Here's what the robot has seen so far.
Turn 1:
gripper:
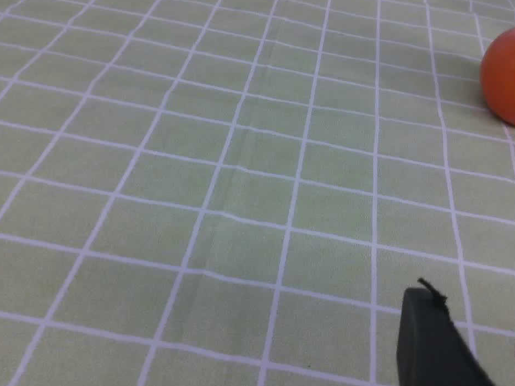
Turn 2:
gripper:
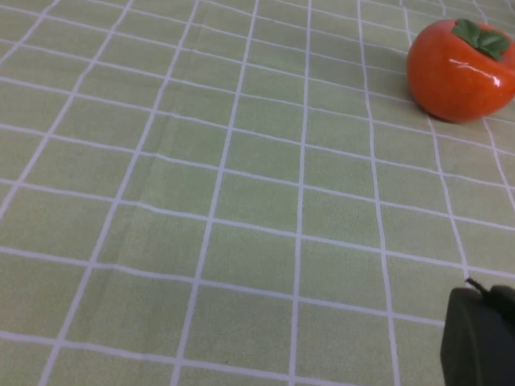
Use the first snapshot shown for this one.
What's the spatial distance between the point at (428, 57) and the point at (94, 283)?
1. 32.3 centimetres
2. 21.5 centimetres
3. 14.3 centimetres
1. 32.3 centimetres
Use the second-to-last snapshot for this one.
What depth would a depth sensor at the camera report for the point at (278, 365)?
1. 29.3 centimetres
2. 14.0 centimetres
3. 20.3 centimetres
3. 20.3 centimetres
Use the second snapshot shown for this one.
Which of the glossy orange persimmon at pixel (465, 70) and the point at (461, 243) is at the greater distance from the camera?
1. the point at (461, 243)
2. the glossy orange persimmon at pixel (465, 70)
2. the glossy orange persimmon at pixel (465, 70)
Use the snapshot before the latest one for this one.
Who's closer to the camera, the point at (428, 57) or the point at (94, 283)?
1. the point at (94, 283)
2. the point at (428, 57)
1. the point at (94, 283)
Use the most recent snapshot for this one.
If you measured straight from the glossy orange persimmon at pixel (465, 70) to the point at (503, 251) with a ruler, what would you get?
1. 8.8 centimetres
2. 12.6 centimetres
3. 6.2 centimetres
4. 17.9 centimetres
2. 12.6 centimetres
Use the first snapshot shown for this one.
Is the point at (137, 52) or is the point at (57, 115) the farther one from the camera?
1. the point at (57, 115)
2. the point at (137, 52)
2. the point at (137, 52)
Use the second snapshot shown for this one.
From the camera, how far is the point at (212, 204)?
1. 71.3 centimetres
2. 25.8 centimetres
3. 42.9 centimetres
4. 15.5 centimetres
2. 25.8 centimetres
